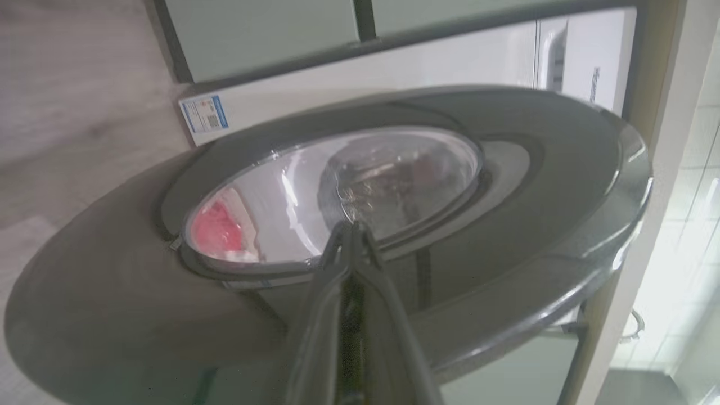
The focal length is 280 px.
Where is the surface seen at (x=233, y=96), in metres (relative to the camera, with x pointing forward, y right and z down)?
(0.531, -0.247, -0.229)

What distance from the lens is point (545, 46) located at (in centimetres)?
39.6

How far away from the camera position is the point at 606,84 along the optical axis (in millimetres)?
408

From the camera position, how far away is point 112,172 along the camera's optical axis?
52.3 centimetres

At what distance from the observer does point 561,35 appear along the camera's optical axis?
0.38 metres

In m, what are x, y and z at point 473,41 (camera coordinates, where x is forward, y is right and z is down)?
(0.405, 0.171, -0.259)

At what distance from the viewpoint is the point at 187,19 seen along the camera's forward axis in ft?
1.61

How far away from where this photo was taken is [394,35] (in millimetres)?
428

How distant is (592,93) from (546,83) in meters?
0.07

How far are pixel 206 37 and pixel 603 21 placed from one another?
64.8cm

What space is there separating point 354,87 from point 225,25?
26.4 cm

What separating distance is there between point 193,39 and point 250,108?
0.17 meters

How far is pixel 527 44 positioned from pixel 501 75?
0.05m

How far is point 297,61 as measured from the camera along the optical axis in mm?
475

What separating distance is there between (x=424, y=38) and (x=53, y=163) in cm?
64.9

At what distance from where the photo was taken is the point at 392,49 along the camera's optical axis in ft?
1.41

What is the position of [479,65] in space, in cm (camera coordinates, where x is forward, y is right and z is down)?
(42.0, 18.5, -23.0)

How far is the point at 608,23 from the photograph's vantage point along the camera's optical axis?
368 millimetres
